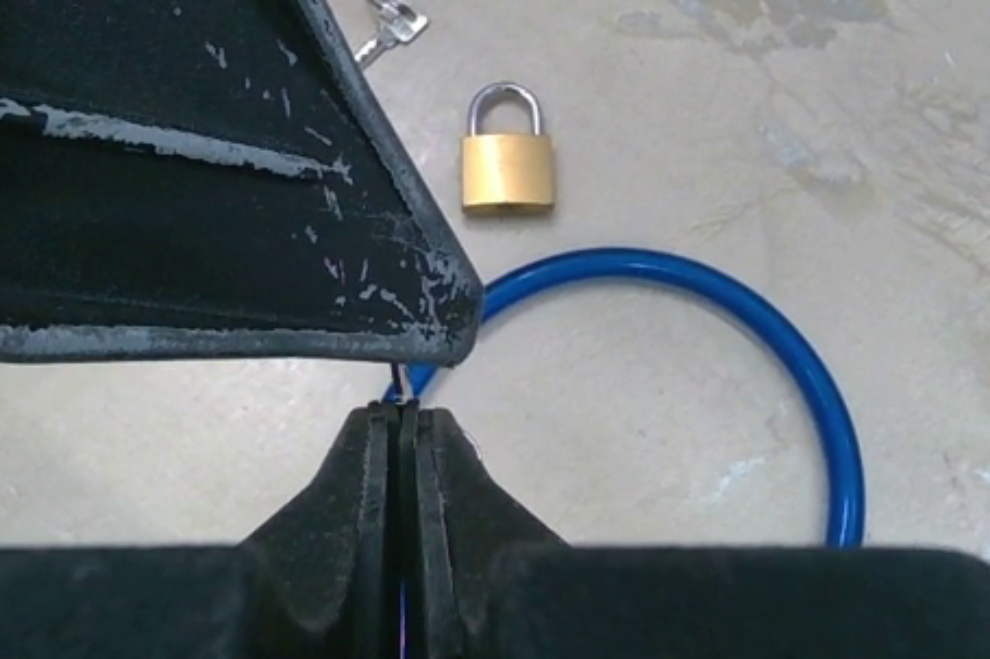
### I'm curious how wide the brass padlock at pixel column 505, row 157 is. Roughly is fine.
4 cm

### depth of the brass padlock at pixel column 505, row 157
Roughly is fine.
38 cm

